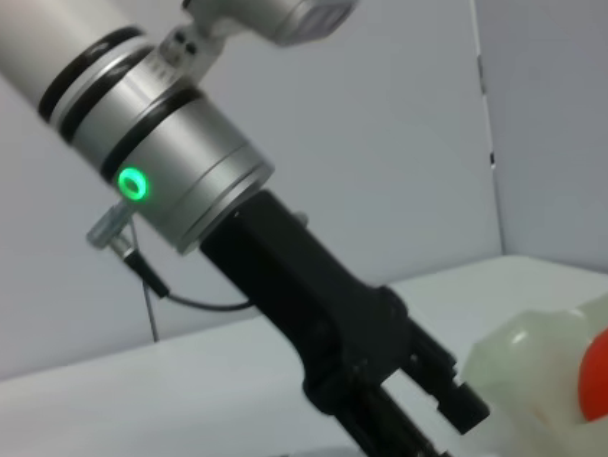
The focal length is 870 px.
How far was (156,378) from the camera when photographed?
751 mm

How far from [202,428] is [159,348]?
0.241 m

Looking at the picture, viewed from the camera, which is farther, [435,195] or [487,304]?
[435,195]

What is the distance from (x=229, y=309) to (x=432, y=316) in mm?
204

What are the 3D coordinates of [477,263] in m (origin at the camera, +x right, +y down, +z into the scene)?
(0.197, 0.039, 0.978)

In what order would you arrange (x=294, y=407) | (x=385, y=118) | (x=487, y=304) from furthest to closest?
1. (x=385, y=118)
2. (x=487, y=304)
3. (x=294, y=407)

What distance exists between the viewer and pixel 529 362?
537 mm

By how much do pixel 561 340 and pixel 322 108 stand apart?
1.399ft

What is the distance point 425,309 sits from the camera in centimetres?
82.3

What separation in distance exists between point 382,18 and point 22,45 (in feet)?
1.948

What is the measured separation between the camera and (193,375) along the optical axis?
74.3 centimetres

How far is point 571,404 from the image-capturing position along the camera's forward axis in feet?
1.709

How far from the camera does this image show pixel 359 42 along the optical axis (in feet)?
2.962

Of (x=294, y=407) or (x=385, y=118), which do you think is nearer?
(x=294, y=407)

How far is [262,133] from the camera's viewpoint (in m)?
0.880

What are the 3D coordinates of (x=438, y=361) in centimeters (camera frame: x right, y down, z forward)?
(6.0, 5.9, 38.3)

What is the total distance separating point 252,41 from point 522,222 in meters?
0.350

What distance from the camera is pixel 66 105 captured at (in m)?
0.364

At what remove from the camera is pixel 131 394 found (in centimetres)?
72.1

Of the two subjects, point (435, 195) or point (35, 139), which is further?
point (435, 195)

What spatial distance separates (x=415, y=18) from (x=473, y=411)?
2.012 feet

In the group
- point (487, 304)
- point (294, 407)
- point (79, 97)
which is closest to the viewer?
point (79, 97)

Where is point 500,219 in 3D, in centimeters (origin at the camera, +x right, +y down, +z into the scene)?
(22.5, -1.0, 98.7)
